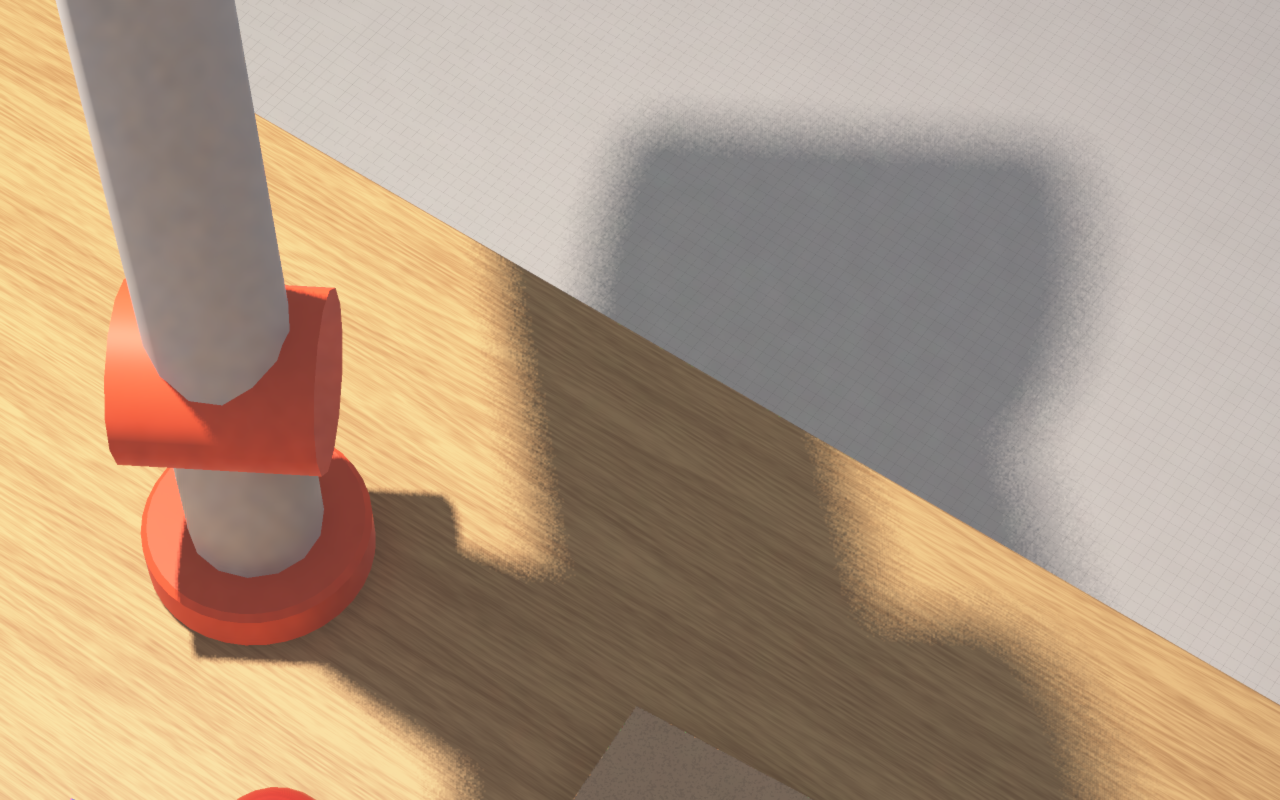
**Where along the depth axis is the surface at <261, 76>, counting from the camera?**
9.6 ft

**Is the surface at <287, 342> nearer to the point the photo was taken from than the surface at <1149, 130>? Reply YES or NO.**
YES

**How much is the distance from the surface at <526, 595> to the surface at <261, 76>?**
3.9 ft

